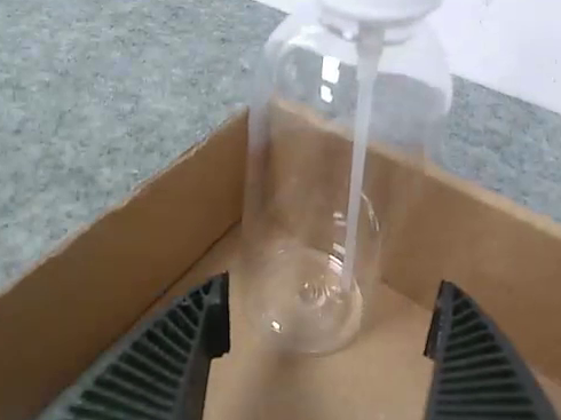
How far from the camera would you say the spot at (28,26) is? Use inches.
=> Depth: 10.7 inches.
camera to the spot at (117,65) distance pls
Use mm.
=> It's 256 millimeters away.
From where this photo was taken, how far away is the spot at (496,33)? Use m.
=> About 0.261 meters.
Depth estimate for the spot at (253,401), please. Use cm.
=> Its depth is about 15.1 centimeters.
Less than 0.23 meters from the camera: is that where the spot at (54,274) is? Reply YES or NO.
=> YES
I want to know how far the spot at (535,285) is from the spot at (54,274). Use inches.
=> Just about 5.0 inches.
